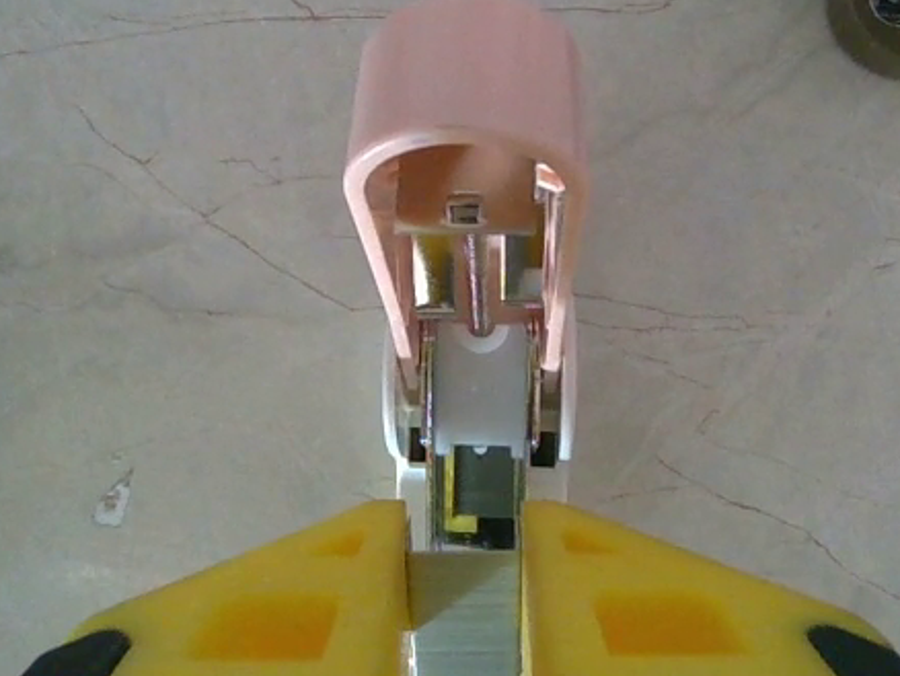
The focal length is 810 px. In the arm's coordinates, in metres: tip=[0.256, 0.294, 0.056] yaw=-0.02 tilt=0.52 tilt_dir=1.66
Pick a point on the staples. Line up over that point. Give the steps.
Staples: pixel (463, 660)
Going straight down, the gripper lands at: (463, 537)
Error right in the image ~ -0.001 m
Error up in the image ~ -0.017 m
Image right, in the arm's axes = (cos(yaw), sin(yaw)) = (cos(-0.02), sin(-0.02)) = (1.000, -0.020)
Image up, in the arm's axes = (-sin(yaw), cos(yaw)) = (0.020, 1.000)
Move = error right * image right + error up * image up = -0.001 * (1.000, -0.020) + (-0.017) * (0.020, 1.000) = (-0.001, -0.017) m
New position = tip + move = (0.256, 0.294) + (-0.001, -0.017) = (0.255, 0.277) m
Length of the move = sqrt((-0.001)**2 + (-0.017)**2) = 0.017 m
Lined up before moving (within 0.02 m)? 0.017 < 0.02, so yes
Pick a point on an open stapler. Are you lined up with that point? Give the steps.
Open stapler: pixel (463, 95)
Going straight down, the gripper lands at: (463, 537)
Error right in the image ~ 0.002 m
Error up in the image ~ 0.045 m
Image right, in the arm's axes = (cos(yaw), sin(yaw)) = (cos(-0.02), sin(-0.02)) = (1.000, -0.020)
Image up, in the arm's axes = (-sin(yaw), cos(yaw)) = (0.020, 1.000)
Move = error right * image right + error up * image up = 0.002 * (1.000, -0.020) + 0.045 * (0.020, 1.000) = (0.003, 0.045) m
New position = tip + move = (0.256, 0.294) + (0.003, 0.045) = (0.259, 0.339) m
Length of the move = sqrt(0.003**2 + 0.045**2) = 0.045 m
Lined up (within 0.02 m)? 0.045 >= 0.02, so no
